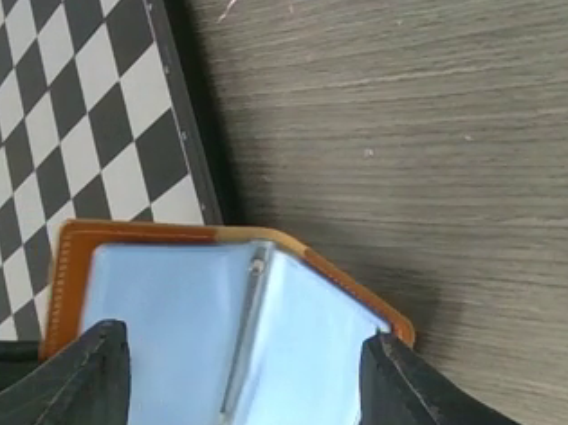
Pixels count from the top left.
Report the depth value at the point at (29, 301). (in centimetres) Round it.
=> 48
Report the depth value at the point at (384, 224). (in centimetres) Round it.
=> 30
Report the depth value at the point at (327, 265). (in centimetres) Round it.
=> 29
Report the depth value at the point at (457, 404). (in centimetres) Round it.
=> 10
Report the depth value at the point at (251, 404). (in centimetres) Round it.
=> 31
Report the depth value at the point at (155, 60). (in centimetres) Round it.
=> 38
